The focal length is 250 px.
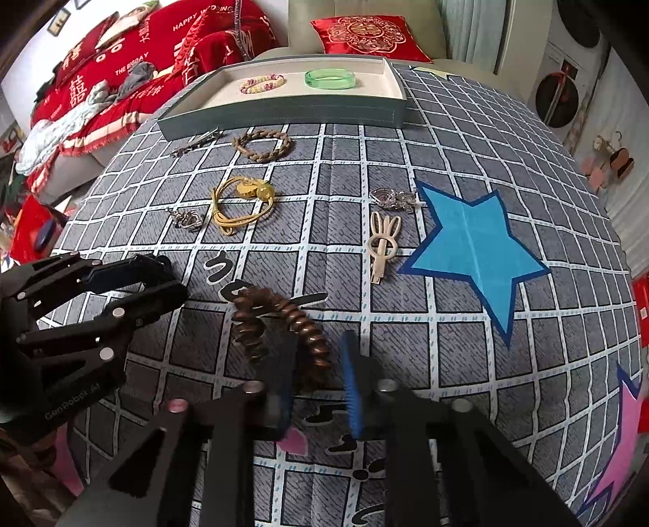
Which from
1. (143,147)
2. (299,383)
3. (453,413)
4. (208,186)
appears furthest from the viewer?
(143,147)

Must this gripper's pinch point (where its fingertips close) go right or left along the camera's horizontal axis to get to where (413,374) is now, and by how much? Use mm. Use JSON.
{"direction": "right", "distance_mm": 50}

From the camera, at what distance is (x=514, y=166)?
19.3cm

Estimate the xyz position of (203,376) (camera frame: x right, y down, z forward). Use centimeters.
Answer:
(-6.5, 5.7, 12.4)

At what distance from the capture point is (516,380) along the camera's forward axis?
0.107 metres

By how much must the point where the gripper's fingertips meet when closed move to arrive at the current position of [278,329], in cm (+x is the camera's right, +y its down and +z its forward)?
(-2.2, -0.8, 0.4)

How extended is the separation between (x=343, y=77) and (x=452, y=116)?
0.503 ft

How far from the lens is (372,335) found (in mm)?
130

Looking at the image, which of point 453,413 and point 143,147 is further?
point 143,147

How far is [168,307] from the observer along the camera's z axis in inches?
5.01

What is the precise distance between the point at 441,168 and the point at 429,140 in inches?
1.82

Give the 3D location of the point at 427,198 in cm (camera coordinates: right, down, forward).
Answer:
(8.4, -6.0, 17.1)

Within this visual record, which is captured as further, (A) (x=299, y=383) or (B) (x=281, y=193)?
(B) (x=281, y=193)

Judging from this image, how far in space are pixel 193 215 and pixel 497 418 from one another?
0.252 m

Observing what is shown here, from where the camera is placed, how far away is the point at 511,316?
4.97 inches

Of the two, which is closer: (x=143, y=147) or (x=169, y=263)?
(x=169, y=263)

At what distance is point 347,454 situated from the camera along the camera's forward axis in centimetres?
10.1

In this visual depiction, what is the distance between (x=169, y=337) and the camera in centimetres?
13.5

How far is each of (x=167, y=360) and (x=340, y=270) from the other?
0.399 feet

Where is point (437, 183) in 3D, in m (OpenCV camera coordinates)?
(0.099, -0.077, 0.178)

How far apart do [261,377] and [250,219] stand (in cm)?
11.1

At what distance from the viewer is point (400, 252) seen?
152 millimetres

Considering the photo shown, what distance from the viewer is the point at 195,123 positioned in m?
0.225

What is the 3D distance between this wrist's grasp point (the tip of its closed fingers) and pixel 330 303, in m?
0.025

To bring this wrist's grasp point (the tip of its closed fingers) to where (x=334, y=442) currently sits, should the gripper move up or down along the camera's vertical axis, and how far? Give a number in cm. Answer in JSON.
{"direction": "down", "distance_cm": 4.6}

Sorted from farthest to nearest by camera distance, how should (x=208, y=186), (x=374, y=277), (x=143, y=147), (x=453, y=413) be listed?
(x=143, y=147) > (x=208, y=186) > (x=374, y=277) > (x=453, y=413)

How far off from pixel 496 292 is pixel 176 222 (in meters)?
0.241
